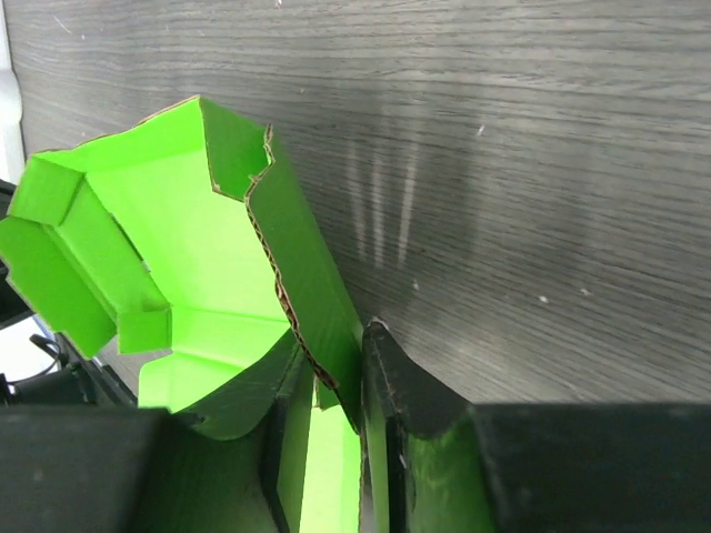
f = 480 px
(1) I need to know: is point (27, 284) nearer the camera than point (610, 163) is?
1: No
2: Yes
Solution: 1
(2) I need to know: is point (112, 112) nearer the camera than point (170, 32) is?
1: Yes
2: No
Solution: 2
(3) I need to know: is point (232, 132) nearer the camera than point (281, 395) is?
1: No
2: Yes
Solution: 1
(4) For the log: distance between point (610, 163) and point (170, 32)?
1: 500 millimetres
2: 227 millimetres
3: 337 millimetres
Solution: 2
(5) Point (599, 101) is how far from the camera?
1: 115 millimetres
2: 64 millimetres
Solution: 1
